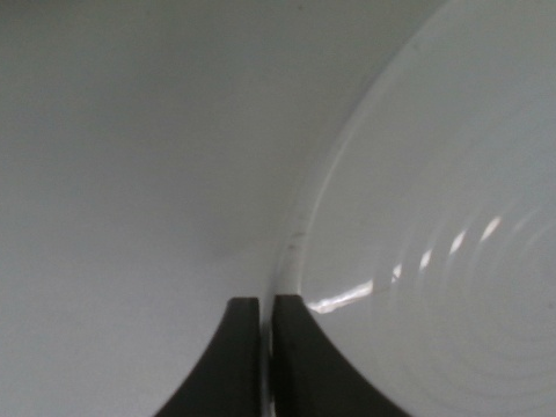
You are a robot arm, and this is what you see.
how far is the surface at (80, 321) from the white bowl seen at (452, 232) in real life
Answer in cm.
9.5

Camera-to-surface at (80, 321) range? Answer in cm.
13.1

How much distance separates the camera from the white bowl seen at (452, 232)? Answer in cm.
13.0

